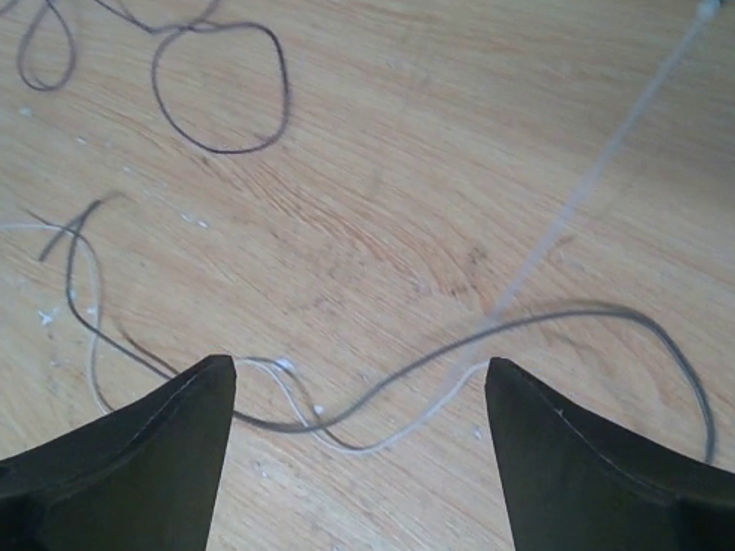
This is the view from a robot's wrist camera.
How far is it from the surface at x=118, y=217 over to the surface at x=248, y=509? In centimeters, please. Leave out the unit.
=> 21.5
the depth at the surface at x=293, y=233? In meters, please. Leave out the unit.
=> 0.350
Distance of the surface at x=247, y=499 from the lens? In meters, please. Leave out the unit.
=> 0.347
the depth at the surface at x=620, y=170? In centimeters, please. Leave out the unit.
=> 28.0
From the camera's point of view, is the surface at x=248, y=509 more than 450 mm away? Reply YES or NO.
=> NO.
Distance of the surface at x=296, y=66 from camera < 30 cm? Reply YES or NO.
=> NO.
